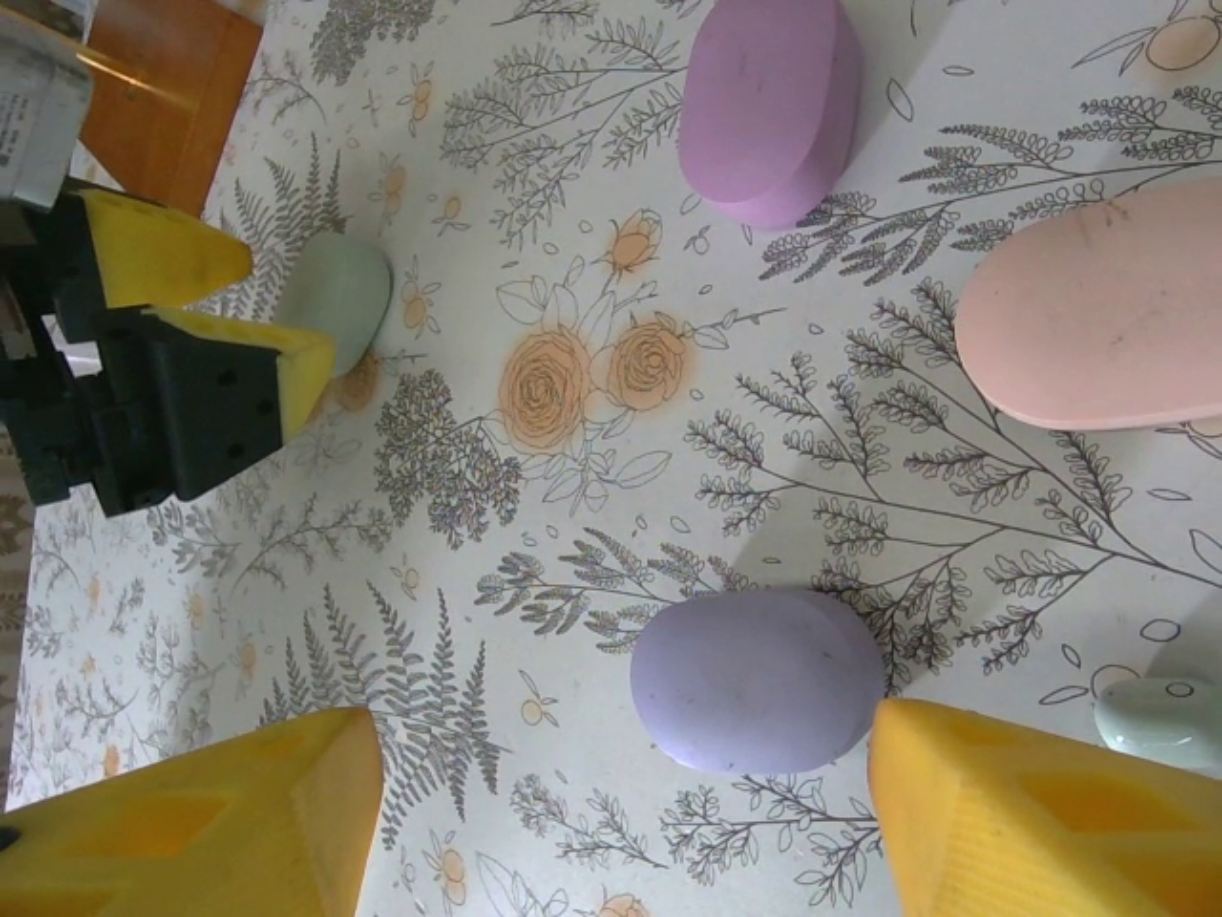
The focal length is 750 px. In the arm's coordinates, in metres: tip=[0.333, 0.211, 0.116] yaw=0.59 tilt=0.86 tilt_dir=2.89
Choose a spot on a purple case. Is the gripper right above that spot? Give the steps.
Purple case: pixel (758, 681)
Spot straight below the gripper: (853, 675)
Offset right in the image ≈ -0.021 m
Offset up in the image ≈ -0.002 m
Image right, in the arm's axes = (cos(yaw), sin(yaw)) = (cos(0.59), sin(0.59)) = (0.831, 0.556)
Image up, in the arm's axes = (-sin(yaw), cos(yaw)) = (-0.556, 0.831)
Move = offset right × image right + offset up × image up = -0.021 × (0.831, 0.556) + (-0.002) × (-0.556, 0.831) = (-0.016, -0.013) m
Target = tip + move = (0.333, 0.211) + (-0.016, -0.013) = (0.317, 0.198) m
Distance to move = √((-0.016)² + (-0.013)²) = 0.021 m
Lined up (within 0.02 m)? 0.021 ≥ 0.02, so no
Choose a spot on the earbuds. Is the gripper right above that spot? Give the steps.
Earbuds: pixel (1165, 723)
Spot straight below the gripper: (853, 675)
Offset right in the image ≈ 0.051 m
Offset up in the image ≈ -0.008 m
Image right, in the arm's axes = (cos(yaw), sin(yaw)) = (cos(0.59), sin(0.59)) = (0.831, 0.556)
Image up, in the arm's axes = (-sin(yaw), cos(yaw)) = (-0.556, 0.831)
Move = offset right × image right + offset up × image up = 0.051 × (0.831, 0.556) + (-0.008) × (-0.556, 0.831) = (0.047, 0.022) m
Target = tip + move = (0.333, 0.211) + (0.047, 0.022) = (0.380, 0.233) m
Distance to move = √(0.047² + 0.022²) = 0.052 m
Lined up (within 0.02 m)? 0.052 ≥ 0.02, so no
